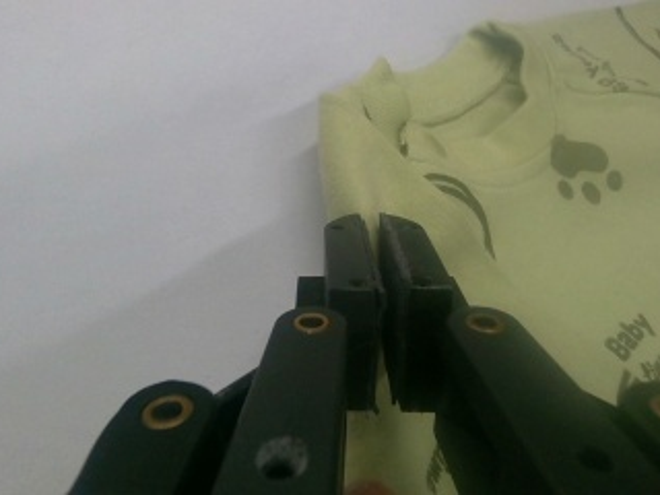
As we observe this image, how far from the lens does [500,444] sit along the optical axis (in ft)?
0.178

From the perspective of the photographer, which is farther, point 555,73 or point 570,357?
point 555,73

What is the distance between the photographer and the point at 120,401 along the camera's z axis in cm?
10.1

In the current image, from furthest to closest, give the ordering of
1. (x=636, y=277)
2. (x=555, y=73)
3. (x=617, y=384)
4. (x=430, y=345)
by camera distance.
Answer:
(x=555, y=73) → (x=636, y=277) → (x=617, y=384) → (x=430, y=345)

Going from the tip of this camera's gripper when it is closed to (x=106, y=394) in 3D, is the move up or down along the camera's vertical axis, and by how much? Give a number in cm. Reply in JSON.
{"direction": "down", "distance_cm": 2.6}

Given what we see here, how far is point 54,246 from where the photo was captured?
0.378 feet

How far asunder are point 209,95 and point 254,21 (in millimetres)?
43

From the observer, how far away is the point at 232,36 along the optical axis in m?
0.165

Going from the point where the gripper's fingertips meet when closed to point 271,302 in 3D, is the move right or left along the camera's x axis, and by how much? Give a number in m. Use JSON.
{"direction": "left", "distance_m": 0.023}

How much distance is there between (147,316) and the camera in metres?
0.111

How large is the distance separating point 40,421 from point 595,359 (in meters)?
0.129

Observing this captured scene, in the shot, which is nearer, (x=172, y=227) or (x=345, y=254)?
(x=345, y=254)

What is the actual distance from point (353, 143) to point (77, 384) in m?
0.091

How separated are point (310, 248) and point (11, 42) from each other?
122 mm

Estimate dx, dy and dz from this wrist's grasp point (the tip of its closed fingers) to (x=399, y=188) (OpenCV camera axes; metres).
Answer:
(0.010, -0.023, 0.007)

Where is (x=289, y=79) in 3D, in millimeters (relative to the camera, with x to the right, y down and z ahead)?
(-14, -60, 159)

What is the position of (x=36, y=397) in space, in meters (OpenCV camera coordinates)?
(-0.066, 0.033, 0.099)

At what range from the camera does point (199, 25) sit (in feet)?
0.540

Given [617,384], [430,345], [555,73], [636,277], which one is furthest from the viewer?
[555,73]

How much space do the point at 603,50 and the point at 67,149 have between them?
0.716 ft

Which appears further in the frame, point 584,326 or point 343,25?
point 343,25

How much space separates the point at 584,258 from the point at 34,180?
0.159 m

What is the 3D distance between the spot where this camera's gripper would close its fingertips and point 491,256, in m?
0.039

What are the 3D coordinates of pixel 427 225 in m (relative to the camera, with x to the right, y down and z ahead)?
(0.026, -0.006, 0.118)

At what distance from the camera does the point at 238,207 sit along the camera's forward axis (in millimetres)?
131

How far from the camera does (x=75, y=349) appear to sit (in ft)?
0.343

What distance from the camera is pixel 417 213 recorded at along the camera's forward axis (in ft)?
0.388
